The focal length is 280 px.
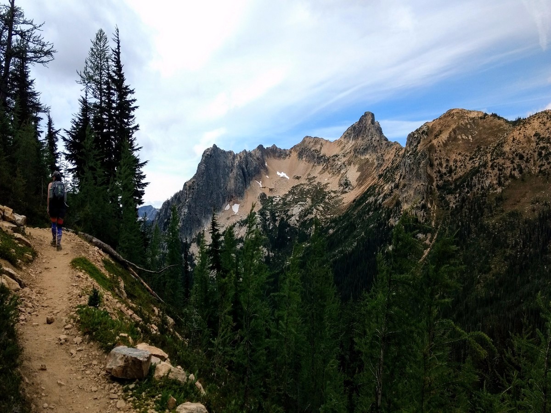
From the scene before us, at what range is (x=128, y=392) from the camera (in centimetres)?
663

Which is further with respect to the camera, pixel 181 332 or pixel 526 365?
pixel 526 365

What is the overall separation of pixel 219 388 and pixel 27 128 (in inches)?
1090

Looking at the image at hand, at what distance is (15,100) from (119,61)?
13160 millimetres

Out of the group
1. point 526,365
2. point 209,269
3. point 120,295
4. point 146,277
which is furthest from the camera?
point 209,269

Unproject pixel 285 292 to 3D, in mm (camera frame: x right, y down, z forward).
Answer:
(883, 7660, 25125)

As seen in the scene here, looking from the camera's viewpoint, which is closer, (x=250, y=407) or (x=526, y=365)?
(x=250, y=407)

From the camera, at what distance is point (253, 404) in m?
11.8

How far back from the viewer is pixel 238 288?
81.3ft

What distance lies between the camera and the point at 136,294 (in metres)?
14.0

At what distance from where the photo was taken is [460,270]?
13.6 meters

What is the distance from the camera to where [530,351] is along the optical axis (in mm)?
17469

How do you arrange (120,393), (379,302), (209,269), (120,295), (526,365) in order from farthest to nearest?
(209,269), (526,365), (379,302), (120,295), (120,393)

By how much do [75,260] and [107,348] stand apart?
5.92m

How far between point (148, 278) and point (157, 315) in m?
13.7

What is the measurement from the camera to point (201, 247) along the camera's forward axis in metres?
32.8

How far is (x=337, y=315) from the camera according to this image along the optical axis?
36.4m

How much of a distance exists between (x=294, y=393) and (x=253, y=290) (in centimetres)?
1625

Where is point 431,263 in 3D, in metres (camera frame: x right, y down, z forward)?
(7.83, 2.84, 14.07)

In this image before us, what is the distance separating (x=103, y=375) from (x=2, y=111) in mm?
29201

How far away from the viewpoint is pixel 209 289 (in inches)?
1092

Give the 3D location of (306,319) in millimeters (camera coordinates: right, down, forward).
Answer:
(3265, 11748, 29156)

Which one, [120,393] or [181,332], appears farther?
[181,332]
